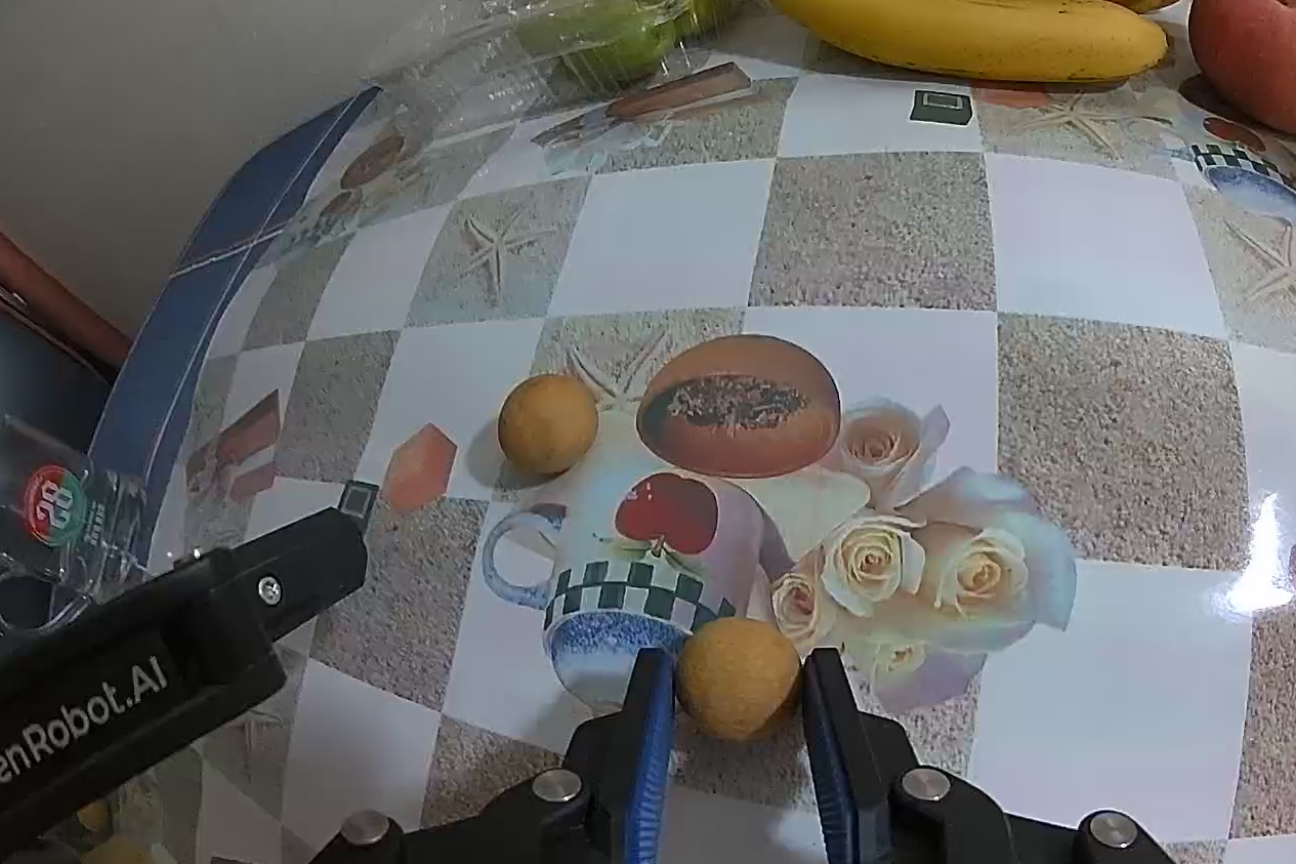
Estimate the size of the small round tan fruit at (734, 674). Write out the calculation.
Physical size ≈ 2.4 cm
Opposite edges: (693, 633), (780, 720)
Size in pixels = √((780 − 693)² + (720 − 633)²) = 123 px
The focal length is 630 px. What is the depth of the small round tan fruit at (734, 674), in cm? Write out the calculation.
Depth = focal length × physical size ÷ size in pixels = 630 × 2.4 ÷ 123 = 12.3 cm
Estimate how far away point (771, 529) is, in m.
0.145
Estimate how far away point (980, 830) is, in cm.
6.7
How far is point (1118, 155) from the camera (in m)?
0.149
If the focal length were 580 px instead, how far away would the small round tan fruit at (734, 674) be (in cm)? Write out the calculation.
Depth = focal length × physical size ÷ size in pixels = 580 × 2.4 ÷ 123 = 11.3 cm
